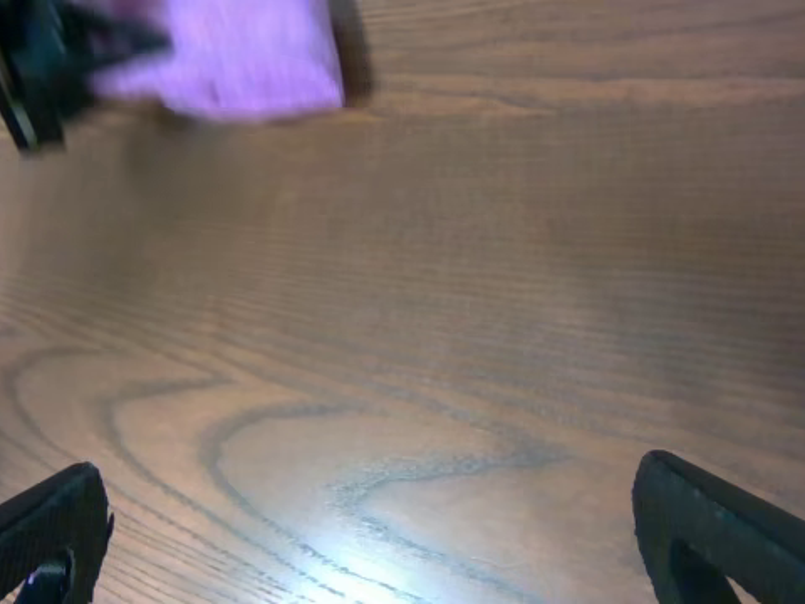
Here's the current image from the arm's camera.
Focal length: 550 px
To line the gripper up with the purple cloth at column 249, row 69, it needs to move 6.7 cm to the left.
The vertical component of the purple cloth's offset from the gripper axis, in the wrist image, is 6.2 cm up.
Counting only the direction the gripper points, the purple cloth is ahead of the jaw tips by 28.3 cm.
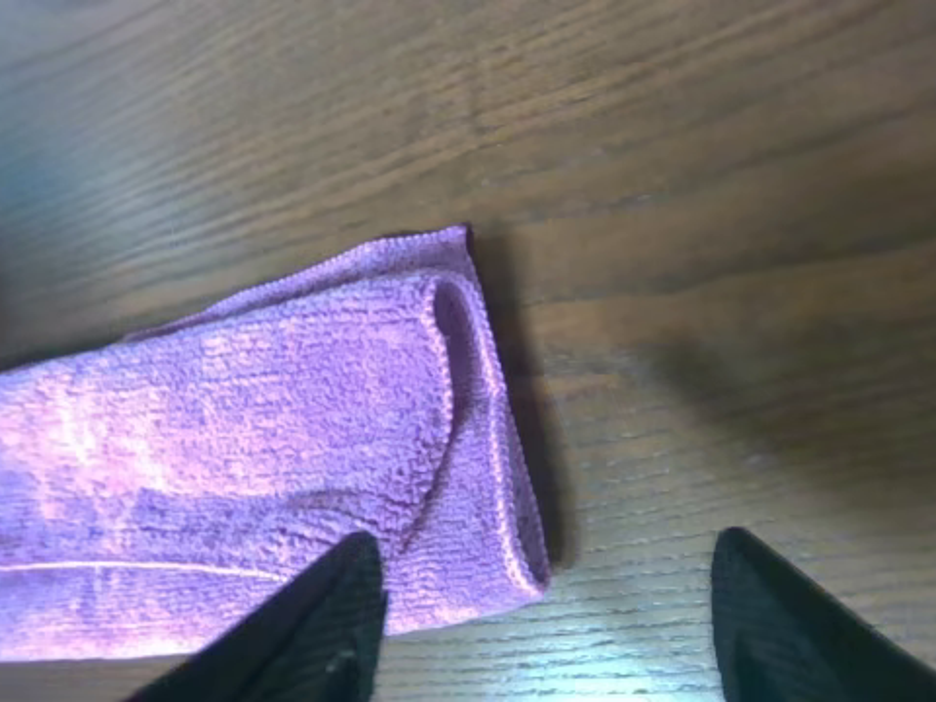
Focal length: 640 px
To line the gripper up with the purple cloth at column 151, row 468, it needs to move 12.7 cm to the left.
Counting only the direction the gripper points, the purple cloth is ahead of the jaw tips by 9.8 cm.
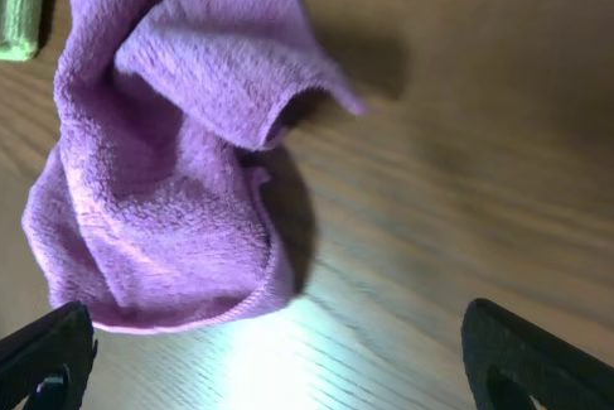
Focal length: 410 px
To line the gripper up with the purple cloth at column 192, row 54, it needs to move 3.3 cm to the left.
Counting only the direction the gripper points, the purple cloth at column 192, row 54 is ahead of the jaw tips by 10.1 cm.
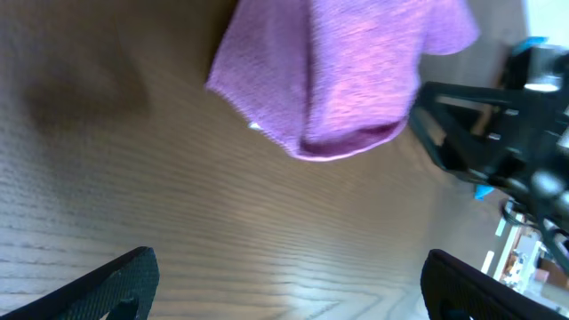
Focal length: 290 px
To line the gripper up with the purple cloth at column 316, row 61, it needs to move 1.9 cm to the right.
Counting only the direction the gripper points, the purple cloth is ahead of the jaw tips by 11.9 cm.
